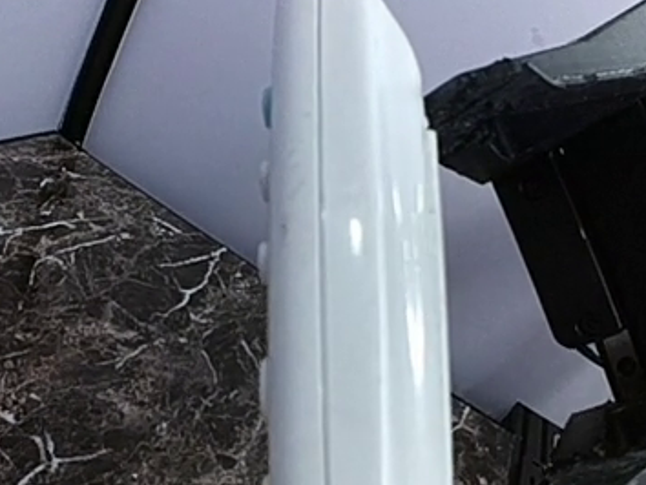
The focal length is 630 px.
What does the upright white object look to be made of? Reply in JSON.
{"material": "glossy plastic"}
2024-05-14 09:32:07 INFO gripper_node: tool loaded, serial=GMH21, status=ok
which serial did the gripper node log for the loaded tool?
The logged serial is GMH21.
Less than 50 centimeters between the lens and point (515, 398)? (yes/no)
No.
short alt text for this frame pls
White device seen edge-on near black hardware
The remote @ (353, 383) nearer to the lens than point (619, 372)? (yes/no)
Yes.
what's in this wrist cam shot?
A glossy white handheld device, likely a remote, stands edge-on with small buttons along its left side, in front of a dark marble-patterned surface and pale panels, with black gripper-like hardware at the right.
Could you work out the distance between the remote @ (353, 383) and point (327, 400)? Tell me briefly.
Around 0.3 centimeters.
